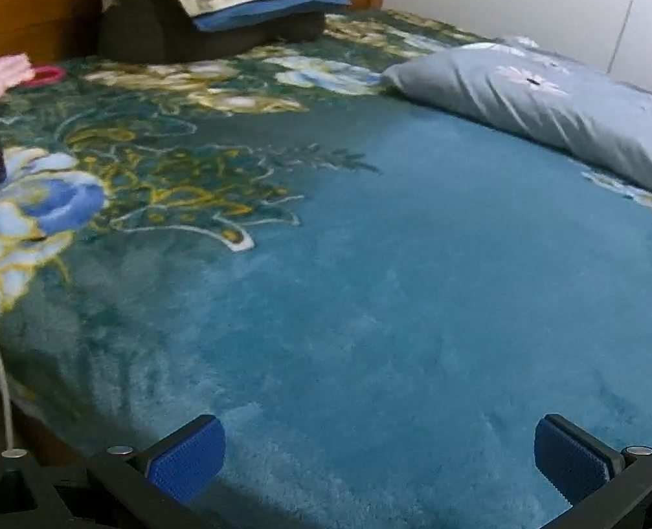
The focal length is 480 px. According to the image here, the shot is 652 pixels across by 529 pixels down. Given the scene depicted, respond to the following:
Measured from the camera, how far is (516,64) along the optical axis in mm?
767

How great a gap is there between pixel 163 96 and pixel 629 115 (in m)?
0.71

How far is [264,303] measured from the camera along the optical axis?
0.750 ft

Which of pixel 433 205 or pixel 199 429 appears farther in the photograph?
pixel 433 205

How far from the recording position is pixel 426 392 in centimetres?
19.6

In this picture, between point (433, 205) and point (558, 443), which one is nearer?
point (558, 443)

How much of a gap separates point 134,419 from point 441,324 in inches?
5.91

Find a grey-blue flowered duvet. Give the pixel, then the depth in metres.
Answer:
[634,146], 0.513 metres

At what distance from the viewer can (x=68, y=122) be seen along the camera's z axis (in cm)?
39.5

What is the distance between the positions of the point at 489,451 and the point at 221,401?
10.8 centimetres

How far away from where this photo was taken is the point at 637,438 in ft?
0.60

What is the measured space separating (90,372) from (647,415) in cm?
26.6

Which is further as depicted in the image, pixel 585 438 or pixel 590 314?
pixel 590 314

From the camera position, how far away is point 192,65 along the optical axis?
24.60 inches

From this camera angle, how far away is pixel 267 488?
0.522 feet

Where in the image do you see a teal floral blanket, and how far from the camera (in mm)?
(420, 282), 261 mm

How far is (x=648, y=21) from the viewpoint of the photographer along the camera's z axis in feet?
4.68

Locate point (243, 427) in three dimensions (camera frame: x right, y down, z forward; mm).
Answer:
(-33, 61, 175)

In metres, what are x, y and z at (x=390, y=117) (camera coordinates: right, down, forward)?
(0.072, -0.172, 0.543)
